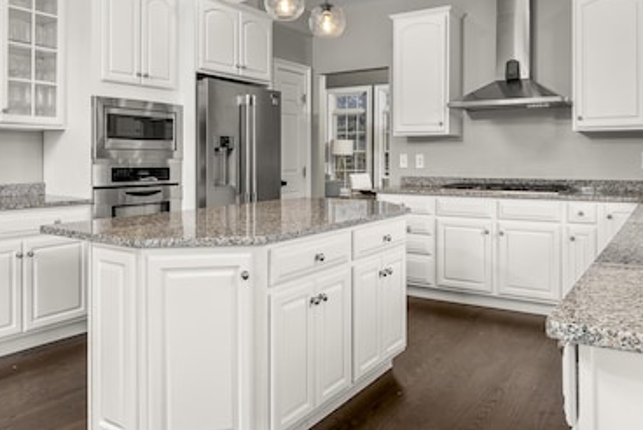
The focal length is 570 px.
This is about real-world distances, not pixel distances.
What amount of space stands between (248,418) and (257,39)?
3.23 meters

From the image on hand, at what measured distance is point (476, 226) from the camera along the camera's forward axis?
160 inches

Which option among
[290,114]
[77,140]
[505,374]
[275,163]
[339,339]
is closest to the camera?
[339,339]

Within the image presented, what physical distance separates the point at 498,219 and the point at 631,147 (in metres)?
1.13

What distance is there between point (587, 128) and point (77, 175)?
3.42 m

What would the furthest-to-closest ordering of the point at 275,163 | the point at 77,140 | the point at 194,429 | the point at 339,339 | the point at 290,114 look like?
the point at 290,114, the point at 275,163, the point at 77,140, the point at 339,339, the point at 194,429

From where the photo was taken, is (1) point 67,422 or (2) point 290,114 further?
(2) point 290,114

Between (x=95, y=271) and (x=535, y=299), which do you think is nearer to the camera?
(x=95, y=271)

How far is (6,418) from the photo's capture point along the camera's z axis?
2.47 metres

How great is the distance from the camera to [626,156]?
4099 millimetres

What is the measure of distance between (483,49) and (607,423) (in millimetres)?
4167

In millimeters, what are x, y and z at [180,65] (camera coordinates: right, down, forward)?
(-1005, -1073, 3991)

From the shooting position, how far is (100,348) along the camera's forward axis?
2054 millimetres

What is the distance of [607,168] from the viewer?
419 centimetres

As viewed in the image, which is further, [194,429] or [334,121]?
[334,121]

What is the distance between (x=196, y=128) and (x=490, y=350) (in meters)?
2.42

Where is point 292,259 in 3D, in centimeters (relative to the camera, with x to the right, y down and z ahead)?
(-10, 16, 209)

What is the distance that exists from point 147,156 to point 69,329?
1.18 m

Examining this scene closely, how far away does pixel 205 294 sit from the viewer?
1.94 metres

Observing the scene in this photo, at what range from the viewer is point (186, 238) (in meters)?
1.86

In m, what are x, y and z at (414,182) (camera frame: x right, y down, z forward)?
(0.83, -0.30, 5.04)

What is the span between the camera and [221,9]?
160 inches

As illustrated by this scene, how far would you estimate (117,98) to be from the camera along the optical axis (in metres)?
3.63
